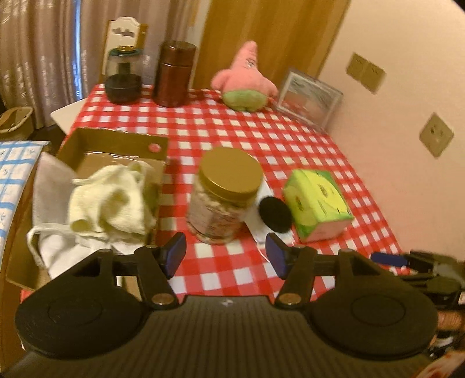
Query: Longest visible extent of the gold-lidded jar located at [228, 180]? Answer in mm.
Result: I'd guess 161 mm.
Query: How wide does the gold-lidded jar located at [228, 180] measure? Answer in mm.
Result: Something like 87 mm.
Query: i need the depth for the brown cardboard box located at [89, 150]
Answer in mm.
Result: 409 mm.
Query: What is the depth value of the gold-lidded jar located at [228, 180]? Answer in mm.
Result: Close to 281 mm.
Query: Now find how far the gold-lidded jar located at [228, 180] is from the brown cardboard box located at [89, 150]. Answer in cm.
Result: 34.0 cm or so.
